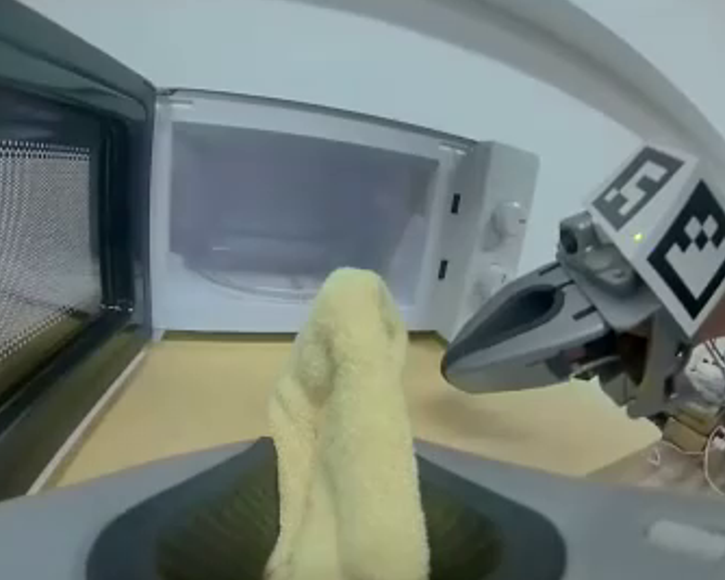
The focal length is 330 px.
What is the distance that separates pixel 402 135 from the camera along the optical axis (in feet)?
1.06

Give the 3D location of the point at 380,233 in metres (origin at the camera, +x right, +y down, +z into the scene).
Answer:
(0.027, -0.081, 0.469)

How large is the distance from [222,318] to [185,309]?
0.04m

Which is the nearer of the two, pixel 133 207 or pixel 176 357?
pixel 133 207

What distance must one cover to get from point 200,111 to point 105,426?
10.66 inches

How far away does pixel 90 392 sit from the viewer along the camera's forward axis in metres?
0.18

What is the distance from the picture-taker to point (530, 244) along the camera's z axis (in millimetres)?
923

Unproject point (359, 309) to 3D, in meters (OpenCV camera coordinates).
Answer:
(-0.001, 0.006, 0.097)

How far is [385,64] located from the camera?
0.66 m

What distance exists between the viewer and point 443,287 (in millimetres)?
397

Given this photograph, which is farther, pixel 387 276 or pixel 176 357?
pixel 387 276

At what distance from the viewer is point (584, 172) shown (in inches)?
36.34

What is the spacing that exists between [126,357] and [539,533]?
0.29 metres

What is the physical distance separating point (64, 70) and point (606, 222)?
1.038 feet

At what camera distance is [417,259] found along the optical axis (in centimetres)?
39.1

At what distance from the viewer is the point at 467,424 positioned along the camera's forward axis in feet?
0.89

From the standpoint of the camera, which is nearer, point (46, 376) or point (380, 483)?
point (380, 483)
